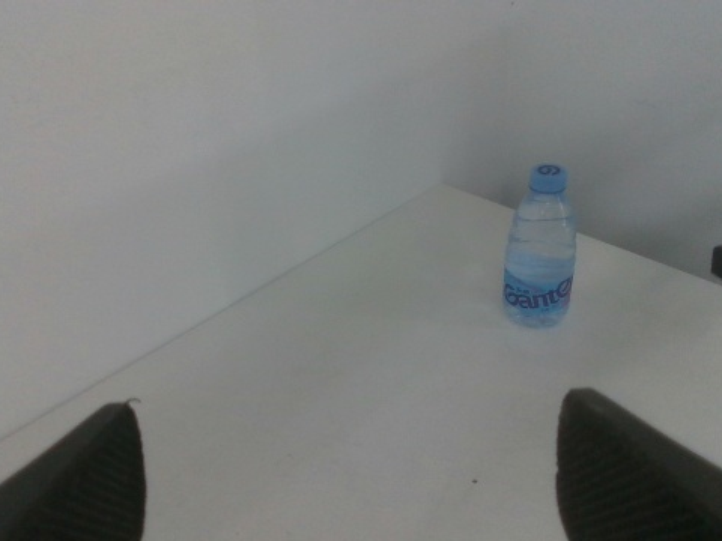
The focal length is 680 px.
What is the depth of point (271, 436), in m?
0.61
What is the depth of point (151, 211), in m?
0.65
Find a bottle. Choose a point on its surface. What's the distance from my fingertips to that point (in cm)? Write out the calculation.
Where the fingertips would meet: at (352, 447), depth ≈ 11.9 cm
Bottle: at (540, 247), depth ≈ 61.8 cm
Ahead = object depth - fingertip depth = 61.8 - 11.9 = 49.9 cm
Right of the fingertips ≈ 18.7 cm
Down from the fingertips ≈ -5.2 cm
Distance = √(ahead² + right² + down²) = √(49.9² + 18.7² + (-5.2)²) = 53.5 cm
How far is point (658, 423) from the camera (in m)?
0.57
